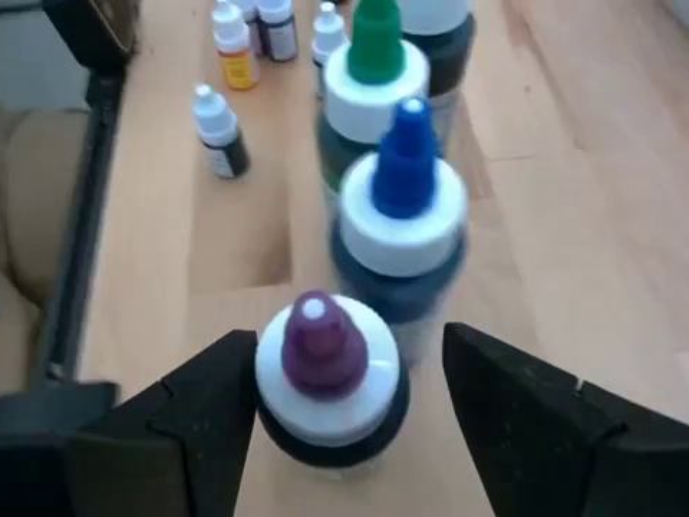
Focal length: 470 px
1. Suppose a cable pulls the white cap at (x=214, y=117) and the purple-tipped bottle at (x=329, y=372) toward the lens at the same speed. Does the purple-tipped bottle at (x=329, y=372) arrive first?
yes
2. To push the white cap at (x=214, y=117) toward the blue-tipped bottle at (x=402, y=203), which side of the white cap at (x=214, y=117) does my hand go on, right or left, from the camera's view?
left
3. Would the purple-tipped bottle at (x=329, y=372) have to shift right in the image to move horizontally toward the white cap at (x=214, y=117)?
no
